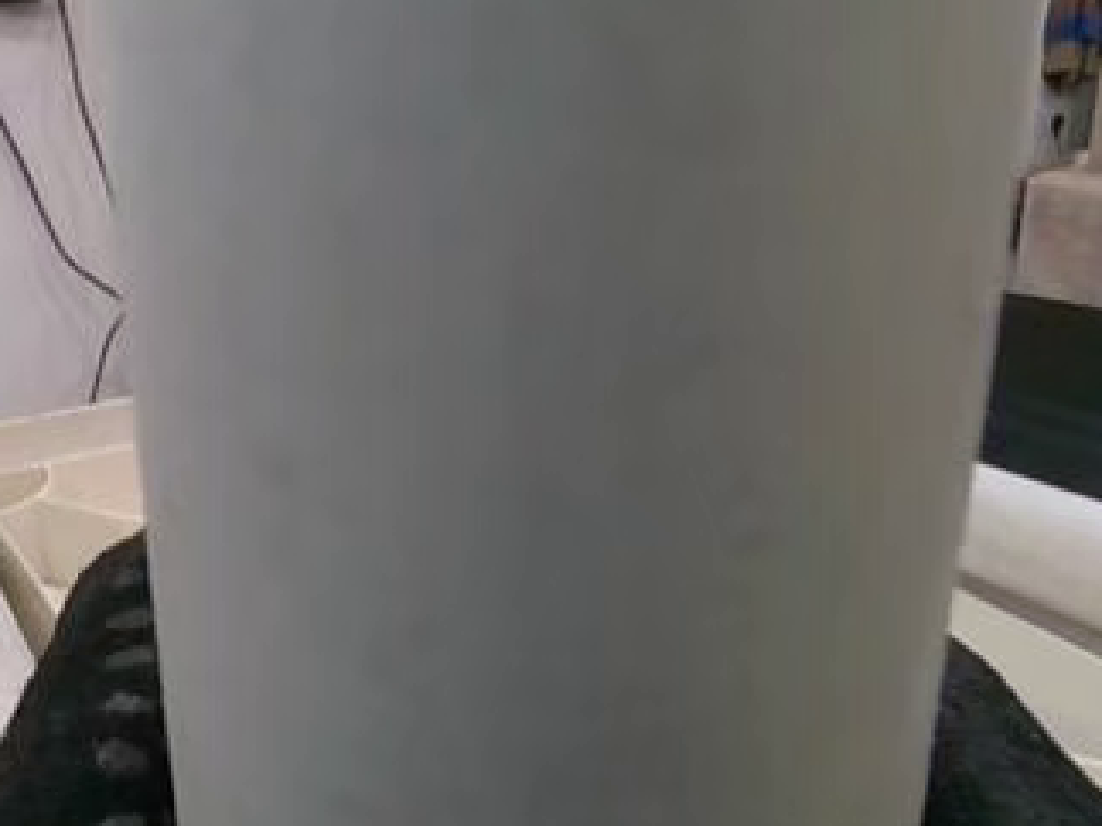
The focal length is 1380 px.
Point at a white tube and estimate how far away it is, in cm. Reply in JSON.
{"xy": [568, 29], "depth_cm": 4.8}
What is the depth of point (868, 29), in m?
0.049
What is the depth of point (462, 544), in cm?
5.1
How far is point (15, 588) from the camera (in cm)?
43.6
